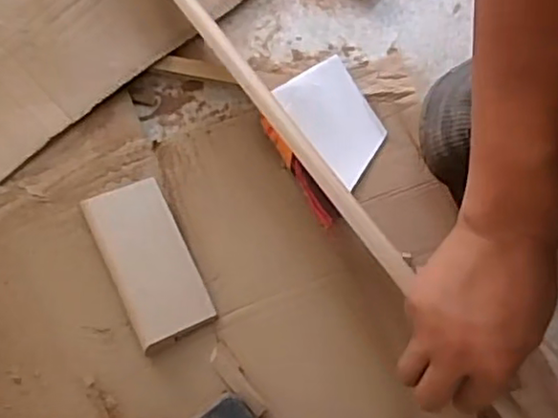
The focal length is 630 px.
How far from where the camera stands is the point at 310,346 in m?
0.521

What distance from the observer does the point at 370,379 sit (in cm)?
51.0

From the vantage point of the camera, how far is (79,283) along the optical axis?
0.540 metres

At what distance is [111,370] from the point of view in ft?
1.705

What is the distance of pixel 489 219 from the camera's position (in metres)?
0.388

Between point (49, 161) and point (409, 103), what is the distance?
1.063ft

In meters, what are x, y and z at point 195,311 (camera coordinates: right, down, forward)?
(-0.070, 0.087, 0.525)

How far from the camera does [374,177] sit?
563mm

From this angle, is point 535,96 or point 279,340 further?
point 279,340

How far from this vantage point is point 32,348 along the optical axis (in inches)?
20.73

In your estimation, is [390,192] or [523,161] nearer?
[523,161]

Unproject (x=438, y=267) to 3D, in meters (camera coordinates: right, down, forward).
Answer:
(0.105, 0.039, 0.413)

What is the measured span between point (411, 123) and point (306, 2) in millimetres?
159

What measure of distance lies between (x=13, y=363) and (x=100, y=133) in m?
0.214

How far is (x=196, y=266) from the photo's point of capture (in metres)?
0.539

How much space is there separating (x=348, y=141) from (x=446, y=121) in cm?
9.5

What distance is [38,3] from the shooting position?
0.599 m

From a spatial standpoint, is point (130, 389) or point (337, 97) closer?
point (130, 389)

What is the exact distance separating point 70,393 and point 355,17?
1.396 feet

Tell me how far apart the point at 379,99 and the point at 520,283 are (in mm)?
251

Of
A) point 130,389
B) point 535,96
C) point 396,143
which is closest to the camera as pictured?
point 535,96

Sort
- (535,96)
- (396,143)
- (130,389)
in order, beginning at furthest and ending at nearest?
(396,143) → (130,389) → (535,96)

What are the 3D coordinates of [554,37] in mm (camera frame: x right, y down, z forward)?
(152, -93, 354)
